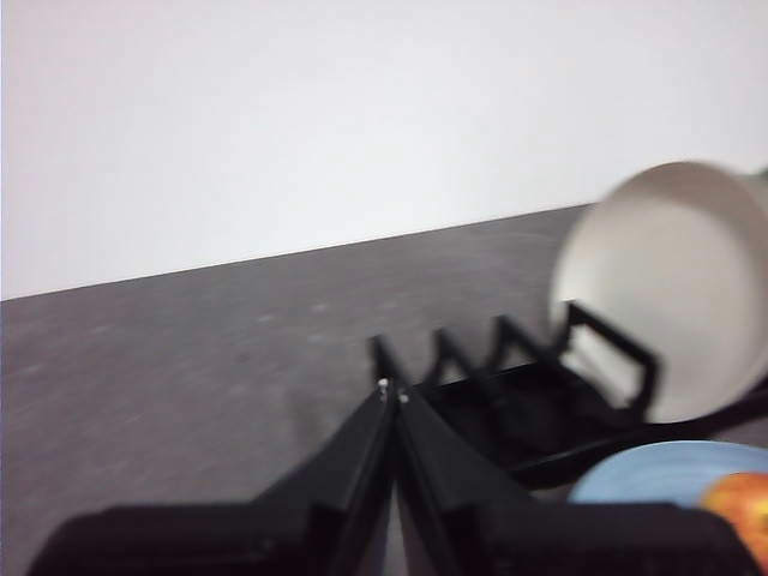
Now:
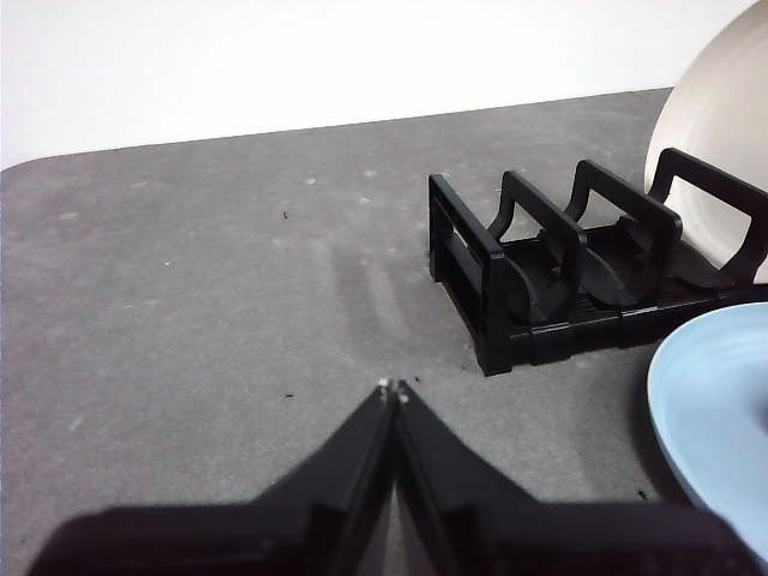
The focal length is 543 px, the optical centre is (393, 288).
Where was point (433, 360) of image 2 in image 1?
hidden
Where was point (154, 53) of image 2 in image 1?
[114, 202]
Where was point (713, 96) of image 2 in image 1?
[601, 254]
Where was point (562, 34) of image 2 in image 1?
[483, 168]
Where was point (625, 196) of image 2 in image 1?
[534, 353]
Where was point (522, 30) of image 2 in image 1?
[449, 167]
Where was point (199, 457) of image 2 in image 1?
out of view
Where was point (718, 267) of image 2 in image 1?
[616, 407]
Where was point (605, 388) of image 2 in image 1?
hidden
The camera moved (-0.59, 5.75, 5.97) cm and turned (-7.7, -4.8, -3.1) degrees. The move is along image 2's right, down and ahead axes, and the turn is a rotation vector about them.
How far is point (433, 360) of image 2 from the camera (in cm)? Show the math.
Same point in image 1: hidden, so can't triangulate
Depth ≈ 32.7 cm
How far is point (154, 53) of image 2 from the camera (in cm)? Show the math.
Same point in image 1: (114, 202)
Lens distortion: small
Corrected for the turn = (114, 202) rotated by (7.7, 4.8, 3.1) degrees = (168, 116)
Shift in y = 116 - 53 = 63 px
Pixels from centre = 116 - 288 = -172 px
Depth = (focal length · move down - pixels from centre · move ahead) / shift = (543 · 5.75 - (-172) · 5.97) / 63 = (3122.25 - (-1026.84)) / 63 = 4149.09 / 63 = 65.9 cm
